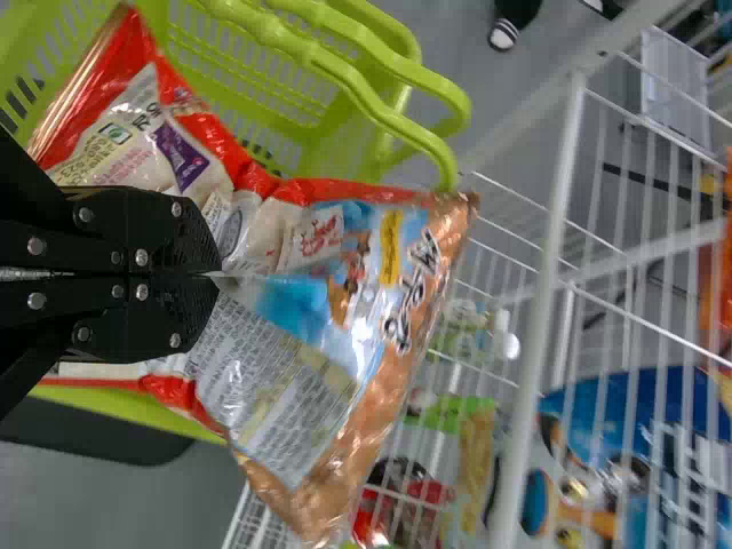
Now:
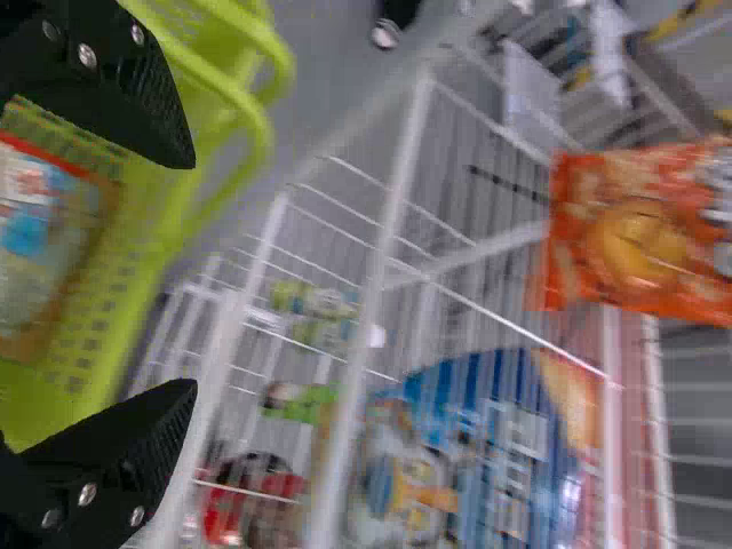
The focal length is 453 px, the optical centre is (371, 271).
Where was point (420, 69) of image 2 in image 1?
[575, 79]
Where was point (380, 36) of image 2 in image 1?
[498, 37]
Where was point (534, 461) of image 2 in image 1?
[718, 495]
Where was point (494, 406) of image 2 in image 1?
[666, 430]
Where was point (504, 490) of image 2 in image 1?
[685, 524]
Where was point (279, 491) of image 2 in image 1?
[423, 496]
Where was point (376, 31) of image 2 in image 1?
[495, 33]
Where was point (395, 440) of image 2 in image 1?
[547, 457]
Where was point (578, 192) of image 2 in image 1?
out of view
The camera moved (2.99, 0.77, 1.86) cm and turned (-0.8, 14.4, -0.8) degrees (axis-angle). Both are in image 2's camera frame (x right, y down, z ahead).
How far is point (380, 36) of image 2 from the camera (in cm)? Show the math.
Match in image 1: (498, 37)
Lens distortion: small
With the camera's turn undone = (498, 37) rotated by (0.8, -14.4, 0.8) degrees = (385, 39)
Parallax in x = 385 − 380 = 5 px, too small to triangulate
Estimated depth ≈ 177.3 cm
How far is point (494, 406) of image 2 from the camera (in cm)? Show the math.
Match in image 1: (666, 430)
Lens distortion: small
With the camera's turn undone = (666, 430) rotated by (0.8, -14.4, 0.8) degrees = (521, 408)
Parallax in x = 521 − 494 = 27 px
Pixels from centre = 521 − 371 = 150 px
Depth = (focal length × move right − pixels from centre × move ahead) ÷ parallax = (453 × 2.99 − 150 × 1.86) ÷ 27 = (1354.47 − 279) ÷ 27 = 1075.47 ÷ 27 = 39.8 cm
